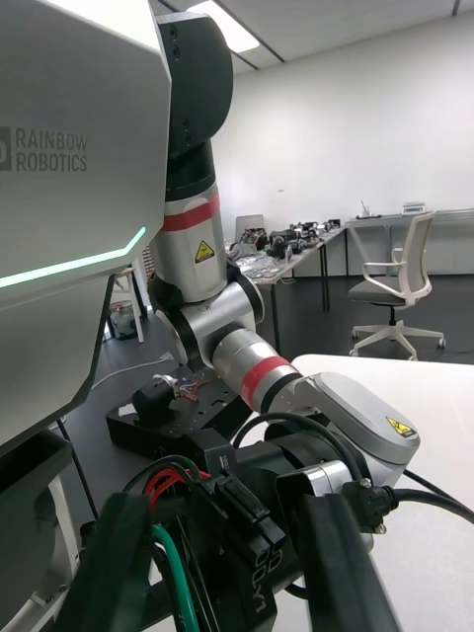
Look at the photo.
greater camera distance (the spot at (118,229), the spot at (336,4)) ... spot at (336,4)
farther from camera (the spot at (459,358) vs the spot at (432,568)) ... spot at (459,358)
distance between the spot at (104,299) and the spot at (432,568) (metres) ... 0.51
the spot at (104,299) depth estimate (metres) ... 0.25
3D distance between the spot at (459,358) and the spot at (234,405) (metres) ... 1.63
